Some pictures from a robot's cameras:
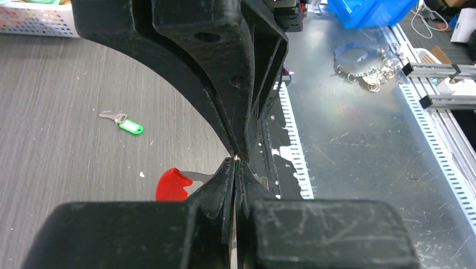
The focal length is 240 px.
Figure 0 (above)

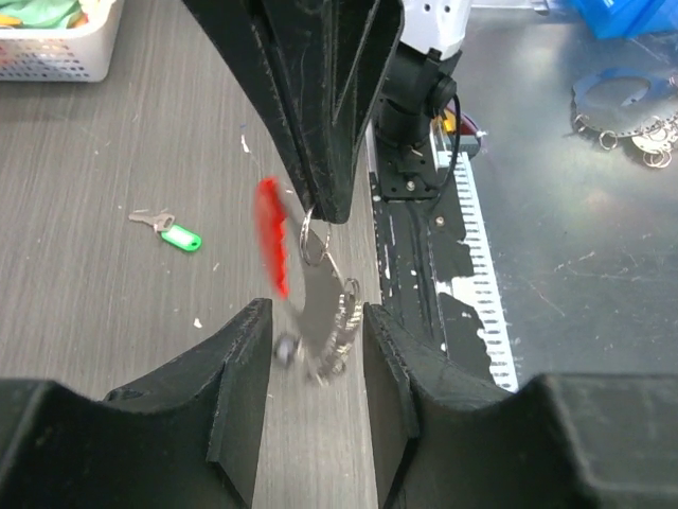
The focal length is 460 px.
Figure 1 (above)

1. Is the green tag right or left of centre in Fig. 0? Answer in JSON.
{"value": "left"}
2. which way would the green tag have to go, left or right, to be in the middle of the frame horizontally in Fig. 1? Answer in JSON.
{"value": "right"}
